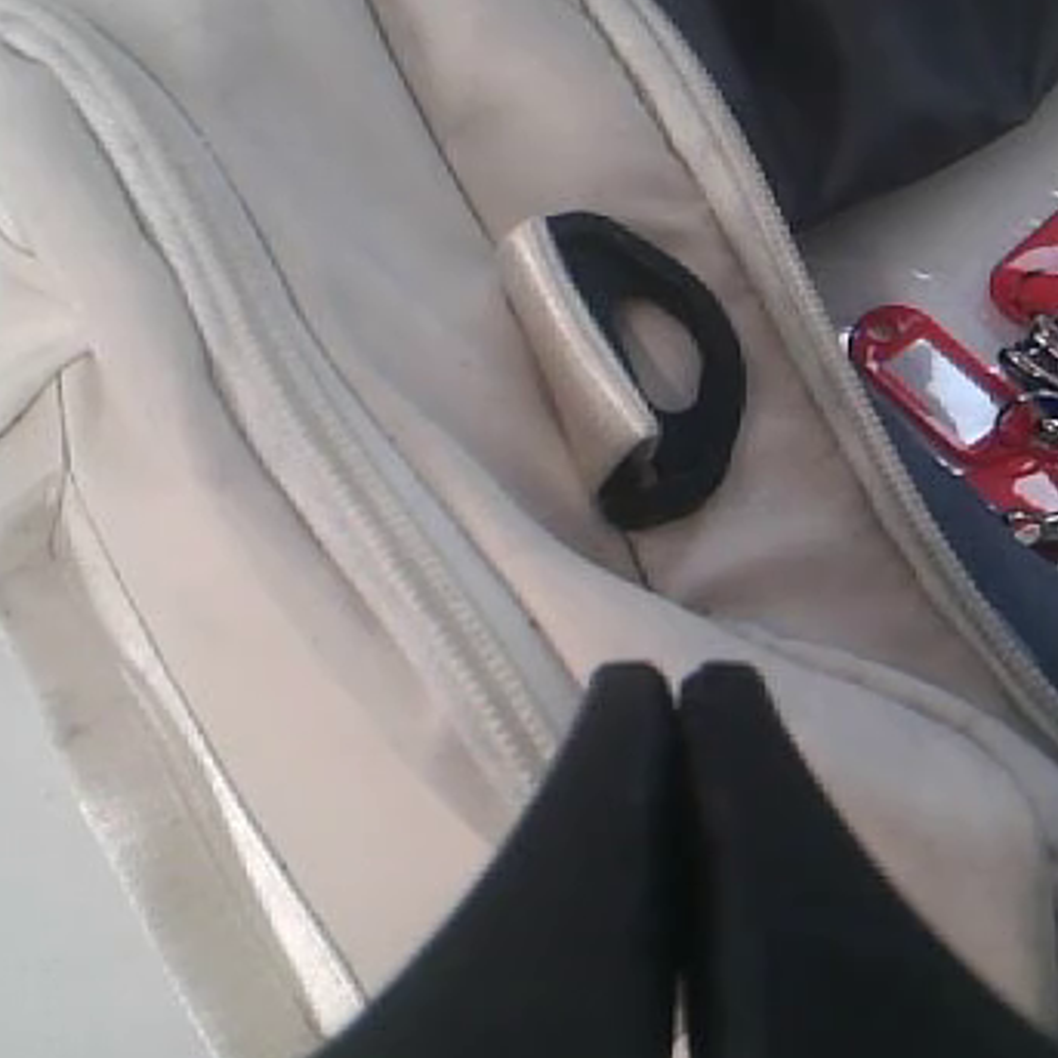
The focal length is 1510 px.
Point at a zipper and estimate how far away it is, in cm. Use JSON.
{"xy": [454, 621], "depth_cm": 17.1}
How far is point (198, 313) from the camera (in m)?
0.188
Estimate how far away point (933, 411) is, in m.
0.354
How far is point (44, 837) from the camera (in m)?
0.344
